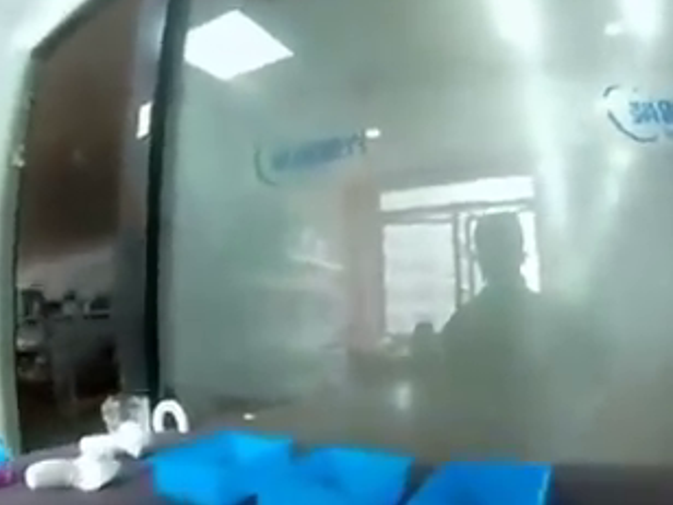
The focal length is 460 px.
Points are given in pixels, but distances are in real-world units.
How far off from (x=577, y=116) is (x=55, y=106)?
1680 mm

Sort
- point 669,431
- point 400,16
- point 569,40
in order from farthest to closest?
1. point 400,16
2. point 569,40
3. point 669,431

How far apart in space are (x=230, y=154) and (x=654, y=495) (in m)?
0.951

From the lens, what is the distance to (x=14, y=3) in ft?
4.975

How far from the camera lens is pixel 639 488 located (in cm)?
43.5

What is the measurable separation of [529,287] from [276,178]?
0.504m

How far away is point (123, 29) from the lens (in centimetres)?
130.9

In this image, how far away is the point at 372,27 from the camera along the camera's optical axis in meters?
0.820

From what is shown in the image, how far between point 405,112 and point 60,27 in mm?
1584

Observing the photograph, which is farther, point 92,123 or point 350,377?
point 92,123

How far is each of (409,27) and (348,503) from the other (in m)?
0.777

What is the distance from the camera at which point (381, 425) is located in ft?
2.384

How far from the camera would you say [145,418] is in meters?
0.749

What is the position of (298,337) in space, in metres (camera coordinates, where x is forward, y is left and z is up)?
(0.822, 0.068, -0.153)

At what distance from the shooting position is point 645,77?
0.581 metres

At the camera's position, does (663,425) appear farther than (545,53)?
No

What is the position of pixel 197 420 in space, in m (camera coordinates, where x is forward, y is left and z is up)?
(0.919, 0.299, -0.358)

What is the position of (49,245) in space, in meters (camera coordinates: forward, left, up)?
(1.390, 0.987, 0.061)

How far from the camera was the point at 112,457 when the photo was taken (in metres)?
0.523

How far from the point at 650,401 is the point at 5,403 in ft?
6.353

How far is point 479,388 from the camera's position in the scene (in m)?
0.660

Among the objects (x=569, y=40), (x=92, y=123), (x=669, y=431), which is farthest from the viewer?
(x=92, y=123)

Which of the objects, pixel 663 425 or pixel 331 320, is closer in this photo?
pixel 663 425
